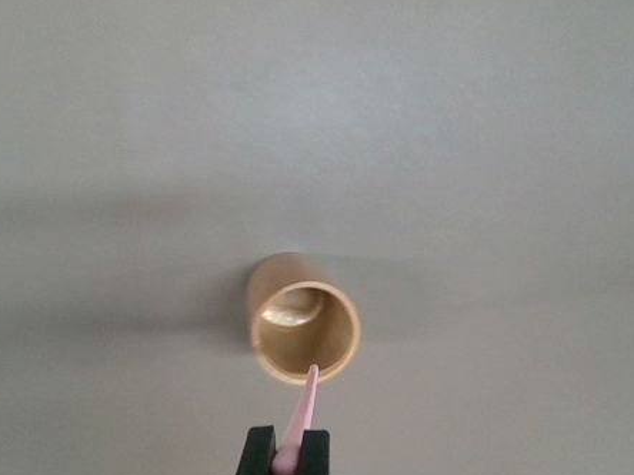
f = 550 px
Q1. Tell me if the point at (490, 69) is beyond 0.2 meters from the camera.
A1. yes

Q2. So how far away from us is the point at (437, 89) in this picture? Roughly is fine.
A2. 52 centimeters

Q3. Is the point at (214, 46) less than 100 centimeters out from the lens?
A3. yes

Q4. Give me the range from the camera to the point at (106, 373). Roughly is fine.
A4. 52 centimeters

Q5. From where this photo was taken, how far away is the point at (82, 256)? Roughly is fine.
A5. 50 centimeters

